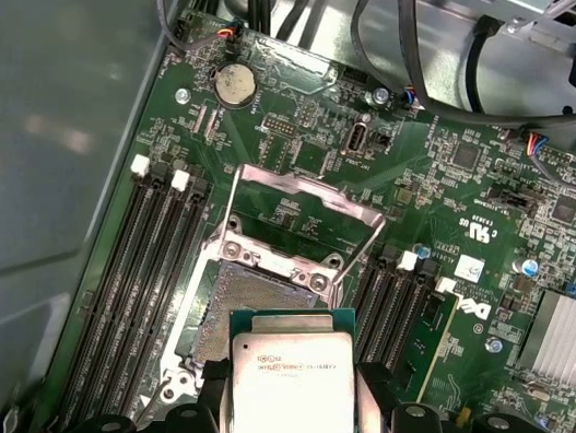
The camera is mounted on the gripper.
Is pixel (176, 42) at less than 93mm from the camera? (yes/no) Answer: No.
Distance of the cpu at (294, 387) from the lens? Answer: 145mm.
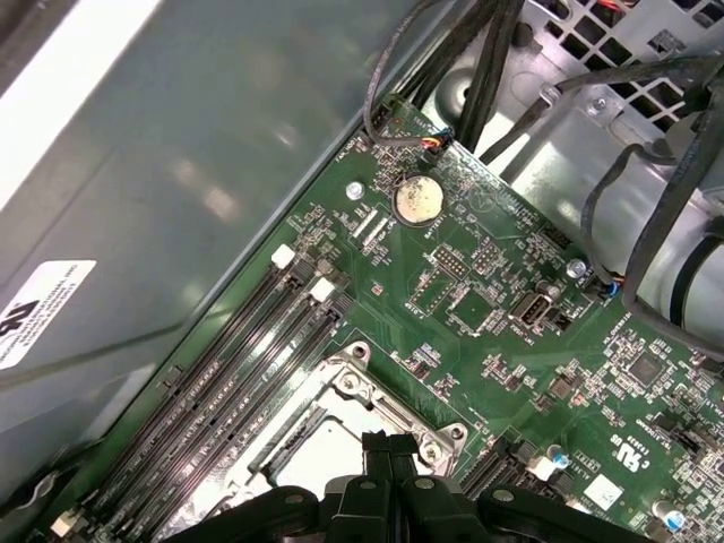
Is pixel (615, 286) at less than 200mm from the camera? (yes/no) Answer: Yes.
Distance of the socket at (341, 420) from the lens? Answer: 192mm.
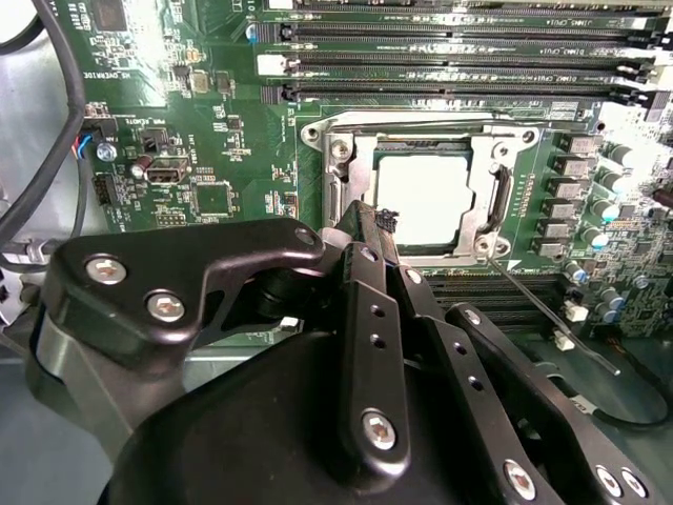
Is the cpu at (424, 200) at less than 400mm from the camera? (yes/no) Answer: Yes.
Distance of pixel (559, 100) from the lens? Answer: 173mm.
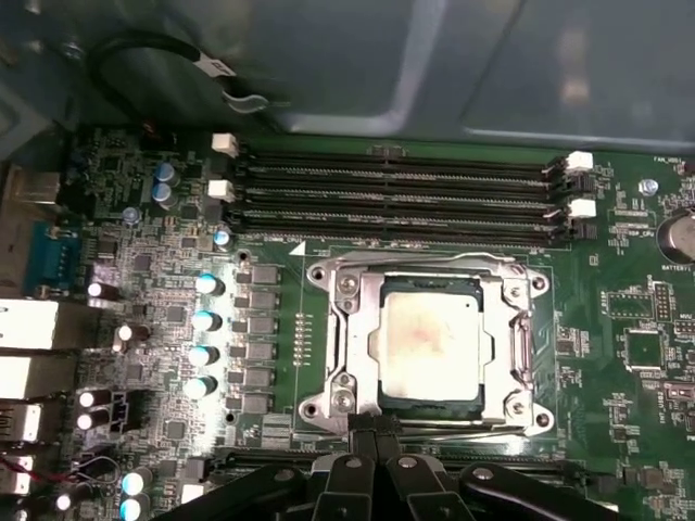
Is pixel (237, 284) at less than 400mm from the camera? (yes/no) Answer: Yes.
Distance of the cpu cover at (509, 364) from the lens? Answer: 171mm.
